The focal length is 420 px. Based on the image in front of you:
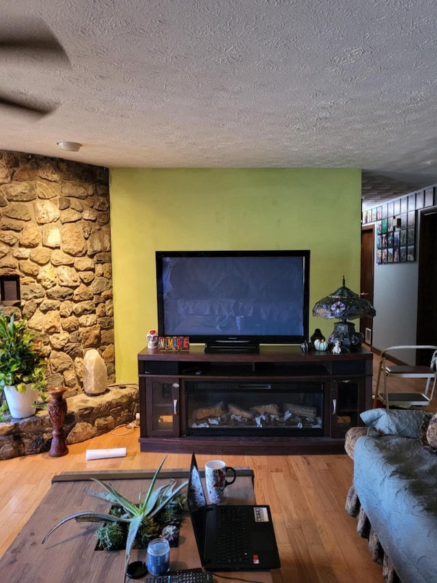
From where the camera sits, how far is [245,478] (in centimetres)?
194

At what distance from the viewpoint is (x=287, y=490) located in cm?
262

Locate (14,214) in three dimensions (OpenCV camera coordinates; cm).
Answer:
(-153, -58, 315)

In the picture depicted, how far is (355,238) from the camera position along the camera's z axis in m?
3.73

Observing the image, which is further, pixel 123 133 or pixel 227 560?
pixel 123 133

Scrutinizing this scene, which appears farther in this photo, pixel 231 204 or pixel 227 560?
pixel 231 204

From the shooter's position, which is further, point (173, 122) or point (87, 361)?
point (87, 361)

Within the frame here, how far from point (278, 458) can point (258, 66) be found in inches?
99.7

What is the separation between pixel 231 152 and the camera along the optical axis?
3.10m

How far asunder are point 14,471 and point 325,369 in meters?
2.29

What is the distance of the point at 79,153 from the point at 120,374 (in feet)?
6.42

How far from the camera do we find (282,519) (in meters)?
2.31

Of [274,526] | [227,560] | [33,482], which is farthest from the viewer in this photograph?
[33,482]

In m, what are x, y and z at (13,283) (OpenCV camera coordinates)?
(-1.53, -0.06, 3.15)

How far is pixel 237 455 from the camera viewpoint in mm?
3105

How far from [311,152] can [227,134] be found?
30.5 inches

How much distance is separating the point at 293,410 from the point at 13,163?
2781 millimetres

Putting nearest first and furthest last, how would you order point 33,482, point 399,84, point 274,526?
point 399,84, point 274,526, point 33,482

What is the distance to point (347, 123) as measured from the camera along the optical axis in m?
2.42

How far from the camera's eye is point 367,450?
2.06 m

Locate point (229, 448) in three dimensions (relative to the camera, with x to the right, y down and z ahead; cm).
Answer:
(8, 115, 310)

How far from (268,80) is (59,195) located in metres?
2.16

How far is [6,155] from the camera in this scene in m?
3.07
